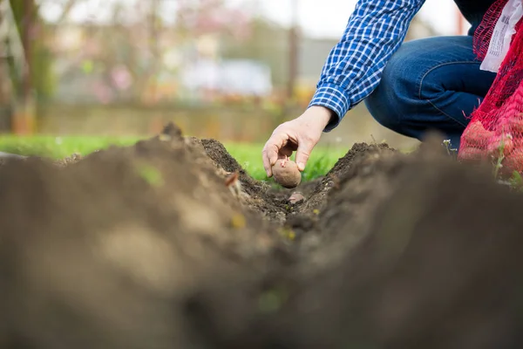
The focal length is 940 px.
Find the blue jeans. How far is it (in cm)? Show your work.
Location: (430, 88)
Edge pixels: (374, 118), (478, 62)
Apparent size = √((478 − 374)² + (118 − 62)²) = 118 px
Physical size ≈ 23.6 cm
Depth = focal length × physical size ÷ apparent size = 940 × 23.6 ÷ 118 = 188.0 cm
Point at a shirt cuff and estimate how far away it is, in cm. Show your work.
Location: (331, 102)
Edge pixels: (324, 84), (339, 123)
Apparent size = √((339 − 324)² + (123 − 84)²) = 42 px
Physical size ≈ 7.1 cm
Depth = focal length × physical size ÷ apparent size = 940 × 7.1 ÷ 42 = 158.9 cm
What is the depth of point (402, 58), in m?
1.834
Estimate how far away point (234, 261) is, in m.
1.041
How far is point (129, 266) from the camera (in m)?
0.992
